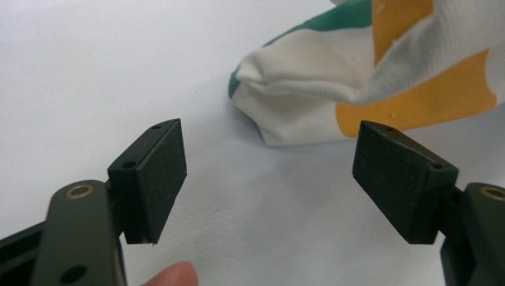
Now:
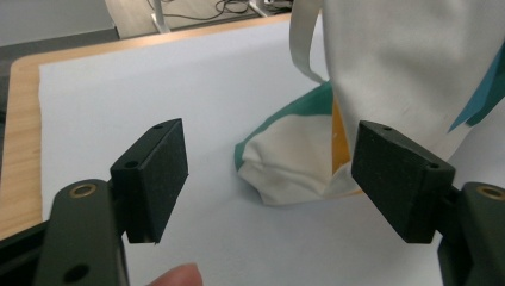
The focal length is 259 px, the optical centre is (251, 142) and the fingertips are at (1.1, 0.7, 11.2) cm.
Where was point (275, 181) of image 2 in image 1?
[281, 109]
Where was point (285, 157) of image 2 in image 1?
[295, 63]
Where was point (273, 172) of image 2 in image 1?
[278, 86]
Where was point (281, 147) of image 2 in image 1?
[291, 55]
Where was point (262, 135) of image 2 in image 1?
[266, 48]
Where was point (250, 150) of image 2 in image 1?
[248, 66]
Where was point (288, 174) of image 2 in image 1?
[300, 83]
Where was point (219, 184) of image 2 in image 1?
[211, 119]
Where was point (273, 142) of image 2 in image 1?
[280, 51]
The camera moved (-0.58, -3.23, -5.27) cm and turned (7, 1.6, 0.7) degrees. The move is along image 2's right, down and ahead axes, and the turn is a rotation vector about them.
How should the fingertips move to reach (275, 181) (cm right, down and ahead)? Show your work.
In image 1: (281, 109)
Lens distortion: small
Without the rotation = (281, 109) rotated by (-7, -1.6, -0.7) degrees = (273, 141)
Parallax in y = 141 − 181 = -40 px
Pixels from centre = 141 − 142 = -1 px
Depth = (focal length × move down − pixels from centre × move ahead) ÷ parallax = (259 × (-3.23) − (-1) × (-5.27)) ÷ (-40) = (-836.57 − 5.27) ÷ (-40) = -841.84 ÷ (-40) = 21.0 cm
Right of the camera = (x − centre x) × depth ÷ focal length = (275 − 251) × 21.0 ÷ 259 = 1.9 cm
Down from the camera = (y − centre y) × depth ÷ focal length = (181 − 142) × 21.0 ÷ 259 = 3.2 cm
Offset = (right, down, depth) − fingertips = (1.9, 3.2, 21.0) − (1.1, 0.7, 11.2) = (0.8, 2.5, 9.8) cm
Between the fingers? no
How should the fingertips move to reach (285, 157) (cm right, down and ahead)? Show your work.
In image 1: (295, 63)
Lens distortion: small
Without the rotation = (295, 63) rotated by (-7, -1.6, -0.7) degrees = (286, 96)
Parallax in y = 96 − 157 = -61 px
Pixels from centre = 96 − 142 = -46 px
Depth = (focal length × move down − pixels from centre × move ahead) ÷ parallax = (259 × (-3.23) − (-46) × (-5.27)) ÷ (-61) = (-836.57 − 242.42) ÷ (-61) = -1078.99 ÷ (-61) = 17.7 cm
Right of the camera = (x − centre x) × depth ÷ focal length = (285 − 251) × 17.7 ÷ 259 = 2.3 cm
Down from the camera = (y − centre y) × depth ÷ focal length = (157 − 142) × 17.7 ÷ 259 = 1.0 cm
Offset = (right, down, depth) − fingertips = (2.3, 1.0, 17.7) − (1.1, 0.7, 11.2) = (1.2, 0.3, 6.5) cm
Between the fingers? no
